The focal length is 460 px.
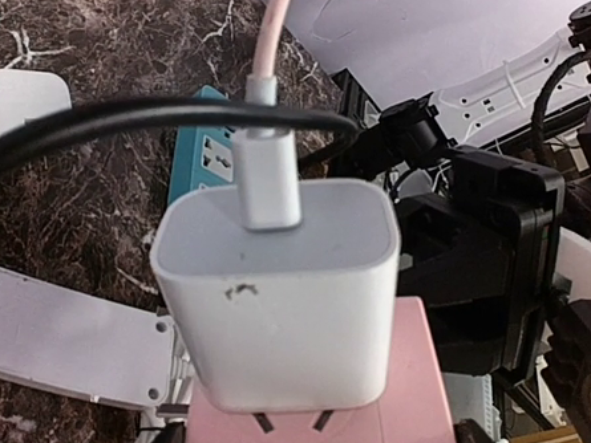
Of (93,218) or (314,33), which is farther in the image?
(314,33)

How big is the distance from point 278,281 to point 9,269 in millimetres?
234

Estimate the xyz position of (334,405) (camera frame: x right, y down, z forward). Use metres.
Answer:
(0.008, 0.039, 0.091)

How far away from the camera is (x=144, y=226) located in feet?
1.08

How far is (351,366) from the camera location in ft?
0.28

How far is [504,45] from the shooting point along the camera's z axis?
0.68m

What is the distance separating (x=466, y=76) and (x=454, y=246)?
67.0 cm

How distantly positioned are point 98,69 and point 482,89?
1.331ft

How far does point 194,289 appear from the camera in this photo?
0.243 ft

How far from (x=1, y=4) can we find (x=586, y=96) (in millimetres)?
862

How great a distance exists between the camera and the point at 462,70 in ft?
2.38

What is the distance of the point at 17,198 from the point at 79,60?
13.8 cm

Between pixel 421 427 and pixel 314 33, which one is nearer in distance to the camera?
pixel 421 427

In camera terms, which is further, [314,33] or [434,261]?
[314,33]

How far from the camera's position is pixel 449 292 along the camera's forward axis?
15.5 centimetres

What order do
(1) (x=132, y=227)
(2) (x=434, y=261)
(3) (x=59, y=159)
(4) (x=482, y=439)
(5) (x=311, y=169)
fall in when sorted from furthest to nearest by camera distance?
(5) (x=311, y=169) > (1) (x=132, y=227) > (3) (x=59, y=159) > (2) (x=434, y=261) > (4) (x=482, y=439)

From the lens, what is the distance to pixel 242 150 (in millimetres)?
75

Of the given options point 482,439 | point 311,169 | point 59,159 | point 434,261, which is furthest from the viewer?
point 311,169

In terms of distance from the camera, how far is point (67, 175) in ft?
0.95

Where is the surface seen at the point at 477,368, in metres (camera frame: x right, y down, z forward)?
(0.074, 0.060, 0.170)

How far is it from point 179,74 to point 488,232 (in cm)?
35.1

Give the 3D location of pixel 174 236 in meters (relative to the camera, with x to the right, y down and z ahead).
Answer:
(-0.021, 0.003, 0.079)

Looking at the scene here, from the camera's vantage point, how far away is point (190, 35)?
0.46 m
